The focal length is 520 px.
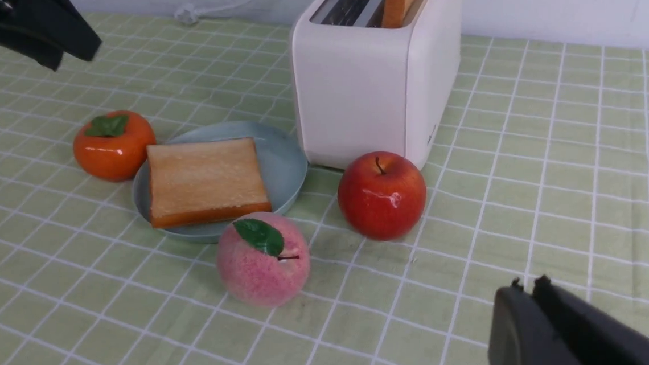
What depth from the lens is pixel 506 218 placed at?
0.488m

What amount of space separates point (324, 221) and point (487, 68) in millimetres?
338

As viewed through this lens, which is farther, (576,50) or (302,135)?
(576,50)

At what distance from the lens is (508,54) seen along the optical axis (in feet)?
2.330

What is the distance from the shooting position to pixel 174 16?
3.212ft

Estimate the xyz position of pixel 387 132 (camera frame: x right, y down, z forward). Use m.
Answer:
(0.058, -0.046, 0.477)

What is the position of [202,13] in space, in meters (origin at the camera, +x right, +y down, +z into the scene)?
(-0.219, -0.302, 0.940)

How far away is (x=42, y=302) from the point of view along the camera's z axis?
483 millimetres

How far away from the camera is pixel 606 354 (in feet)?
0.270

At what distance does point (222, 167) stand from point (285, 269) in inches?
6.23

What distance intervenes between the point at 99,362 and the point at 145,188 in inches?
7.64

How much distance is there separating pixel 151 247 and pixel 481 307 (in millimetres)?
318

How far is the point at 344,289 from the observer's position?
449 mm

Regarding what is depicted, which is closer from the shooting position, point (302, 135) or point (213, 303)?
point (213, 303)

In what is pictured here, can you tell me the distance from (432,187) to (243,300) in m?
0.225

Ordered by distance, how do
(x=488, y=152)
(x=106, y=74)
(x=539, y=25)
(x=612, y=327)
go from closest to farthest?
1. (x=612, y=327)
2. (x=488, y=152)
3. (x=539, y=25)
4. (x=106, y=74)

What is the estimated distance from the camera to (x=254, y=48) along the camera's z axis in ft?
2.712

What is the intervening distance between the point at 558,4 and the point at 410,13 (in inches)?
14.19

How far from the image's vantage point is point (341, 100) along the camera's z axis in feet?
1.552

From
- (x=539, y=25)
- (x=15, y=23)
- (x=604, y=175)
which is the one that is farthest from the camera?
(x=539, y=25)

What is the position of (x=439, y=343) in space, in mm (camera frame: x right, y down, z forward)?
(89, 126, 399)

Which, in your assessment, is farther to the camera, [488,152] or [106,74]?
[106,74]

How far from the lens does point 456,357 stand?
1.275 feet
